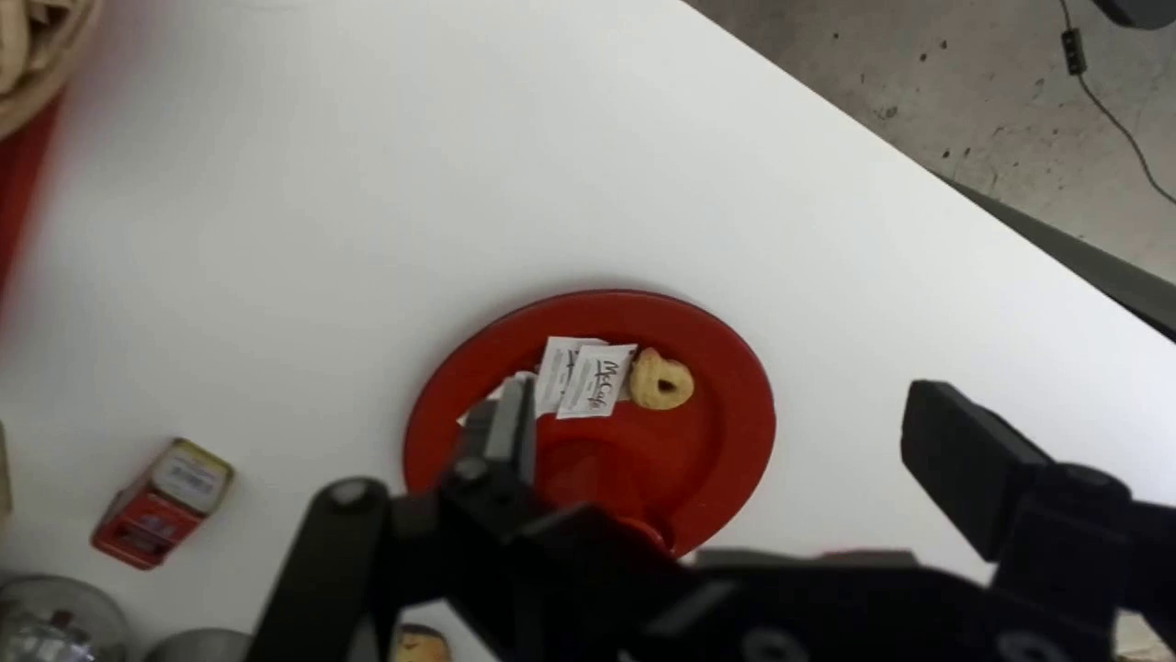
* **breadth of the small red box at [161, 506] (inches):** 1.9
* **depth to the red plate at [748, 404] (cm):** 47.6
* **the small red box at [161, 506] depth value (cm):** 41.4
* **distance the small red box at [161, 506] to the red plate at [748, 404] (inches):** 15.1
